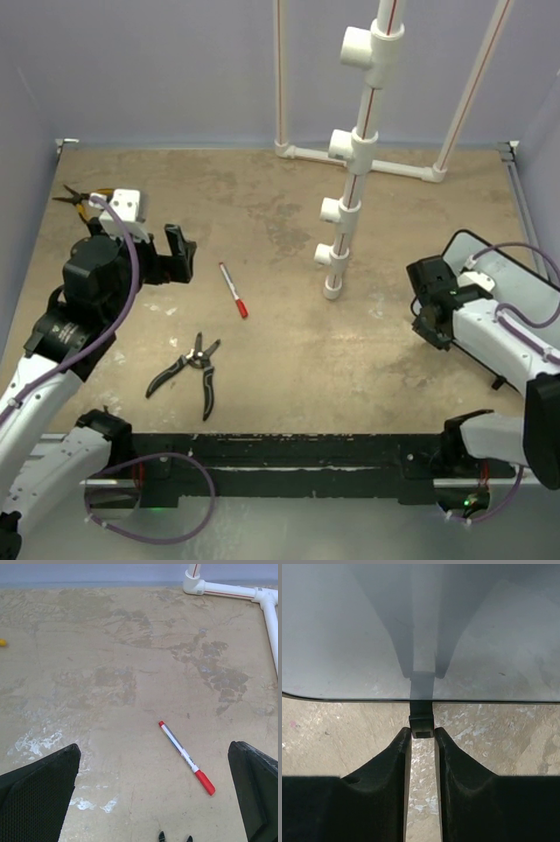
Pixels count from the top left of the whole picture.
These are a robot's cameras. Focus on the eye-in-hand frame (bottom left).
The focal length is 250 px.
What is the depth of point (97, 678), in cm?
44.5
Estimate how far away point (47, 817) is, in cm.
9.8
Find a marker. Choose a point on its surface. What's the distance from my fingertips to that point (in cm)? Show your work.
Where the fingertips would meet: pixel (158, 746), depth ≈ 14.8 cm
Marker: pixel (186, 758), depth ≈ 40.0 cm
Forward = object depth - fingertip depth = 40.0 - 14.8 = 25.2 cm
Right of the fingertips ≈ 3.1 cm
Down from the fingertips ≈ 6.1 cm
Distance = √(forward² + right² + down²) = √(25.2² + 3.1² + 6.1²) = 26.1 cm
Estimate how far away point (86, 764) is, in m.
0.378
